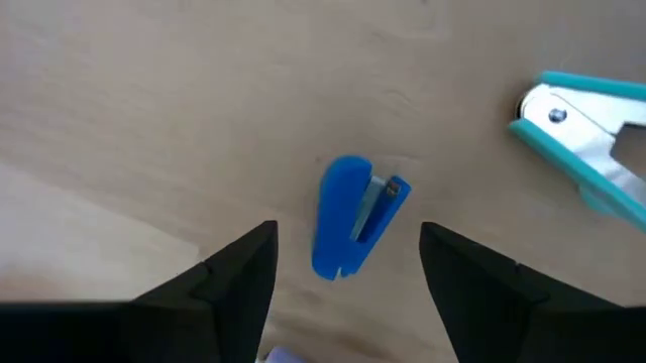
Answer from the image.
**Determine the physical width of the small blue stapler seen at 347,218.**
About 0.023 m.

**How much length does the small blue stapler seen at 347,218 have?**
About 0.035 m.

**How far is the teal stapler remover seen at 584,131 to the small blue stapler seen at 347,218?**
About 0.075 m.

